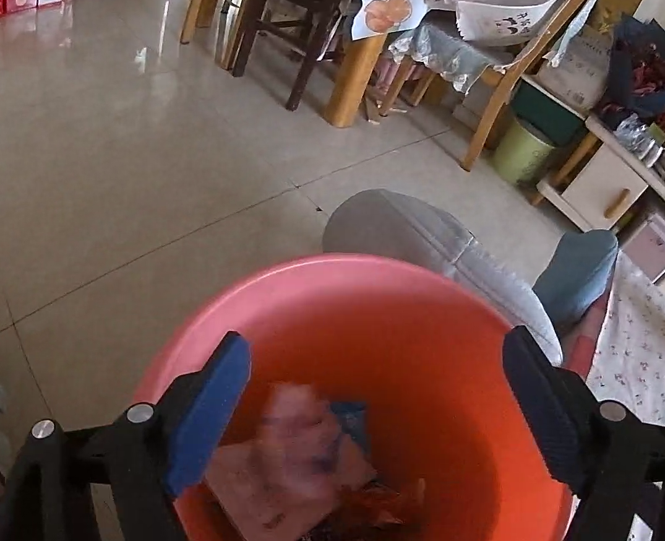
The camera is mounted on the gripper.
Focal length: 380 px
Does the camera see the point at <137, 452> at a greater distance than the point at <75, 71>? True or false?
false

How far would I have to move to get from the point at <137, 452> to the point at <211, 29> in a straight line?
around 207.7 cm

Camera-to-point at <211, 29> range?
around 160.1 cm

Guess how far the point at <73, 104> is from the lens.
around 99.1 cm

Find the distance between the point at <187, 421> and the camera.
around 7.5 cm

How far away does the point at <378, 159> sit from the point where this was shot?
around 124.0 cm

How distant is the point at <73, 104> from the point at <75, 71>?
around 29.3 cm

